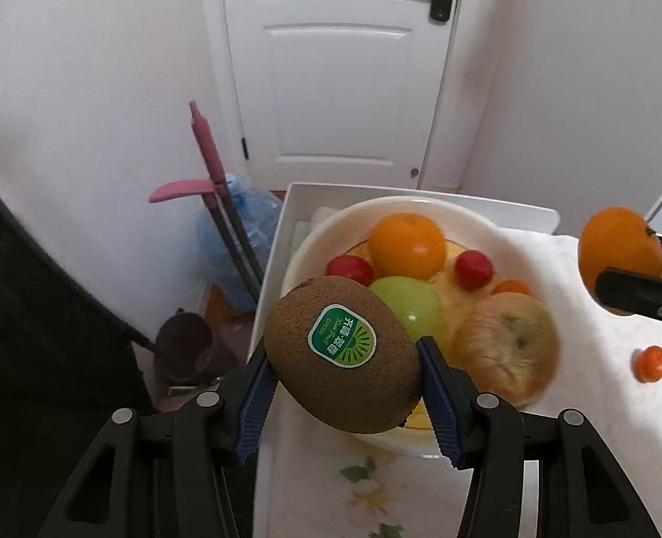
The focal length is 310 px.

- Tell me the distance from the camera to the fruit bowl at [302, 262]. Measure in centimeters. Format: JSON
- {"value_cm": 20.8}
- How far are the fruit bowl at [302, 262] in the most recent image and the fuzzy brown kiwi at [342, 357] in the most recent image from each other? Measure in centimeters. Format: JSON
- {"value_cm": 12.2}
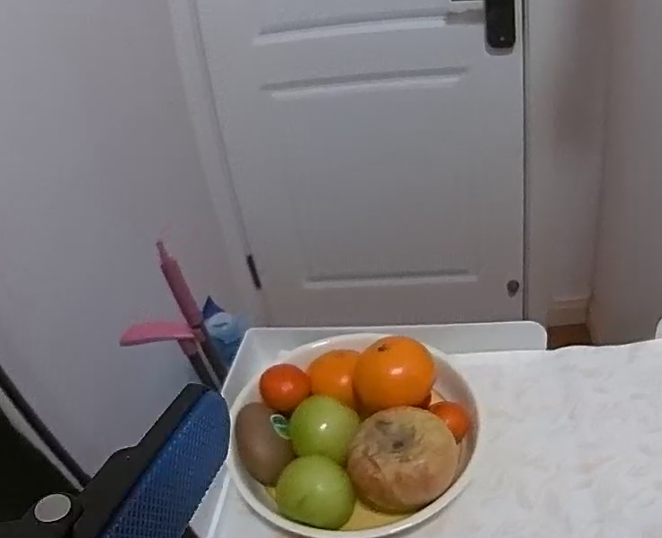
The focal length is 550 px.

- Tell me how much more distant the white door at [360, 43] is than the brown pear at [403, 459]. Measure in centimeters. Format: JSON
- {"value_cm": 81.7}
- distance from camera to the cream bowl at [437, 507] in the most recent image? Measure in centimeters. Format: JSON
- {"value_cm": 32.8}
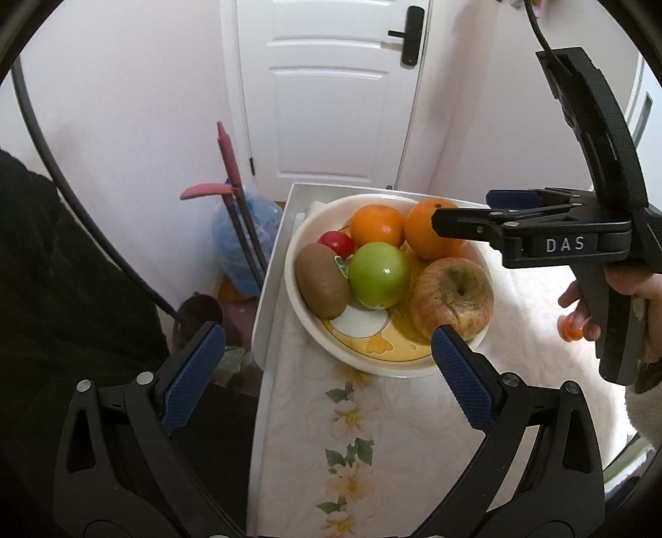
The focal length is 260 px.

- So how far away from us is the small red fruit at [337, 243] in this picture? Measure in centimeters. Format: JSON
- {"value_cm": 23.6}
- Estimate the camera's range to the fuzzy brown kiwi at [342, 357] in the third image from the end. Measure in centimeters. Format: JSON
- {"value_cm": 9.2}
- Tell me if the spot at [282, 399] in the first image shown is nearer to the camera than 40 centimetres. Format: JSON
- {"value": true}
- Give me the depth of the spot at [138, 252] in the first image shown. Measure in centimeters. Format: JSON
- {"value_cm": 64.8}
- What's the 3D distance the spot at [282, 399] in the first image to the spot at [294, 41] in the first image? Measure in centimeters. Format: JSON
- {"value_cm": 102.1}
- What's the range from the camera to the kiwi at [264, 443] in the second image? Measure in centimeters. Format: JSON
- {"value_cm": 38.7}
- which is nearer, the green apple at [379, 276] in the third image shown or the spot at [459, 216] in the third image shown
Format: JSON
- {"value": "spot at [459, 216] in the third image shown"}
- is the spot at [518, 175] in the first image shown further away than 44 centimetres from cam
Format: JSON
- {"value": true}
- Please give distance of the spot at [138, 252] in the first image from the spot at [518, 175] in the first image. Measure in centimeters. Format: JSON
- {"value_cm": 105.2}
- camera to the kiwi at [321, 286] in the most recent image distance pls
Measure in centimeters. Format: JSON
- {"value_cm": 19.3}
